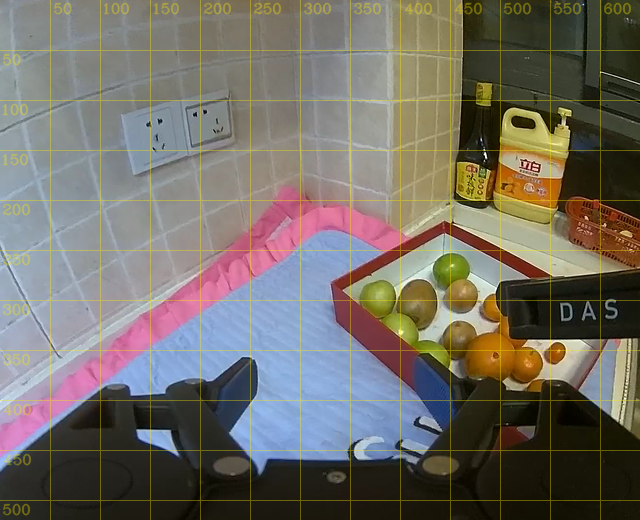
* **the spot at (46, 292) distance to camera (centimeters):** 37.7
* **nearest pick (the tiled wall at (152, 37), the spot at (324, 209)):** tiled wall at (152, 37)
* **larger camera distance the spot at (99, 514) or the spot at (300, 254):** spot at (300, 254)
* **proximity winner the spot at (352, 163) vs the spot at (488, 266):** spot at (488, 266)
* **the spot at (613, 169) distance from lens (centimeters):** 52.1
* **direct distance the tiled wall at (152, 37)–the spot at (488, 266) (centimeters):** 56.8
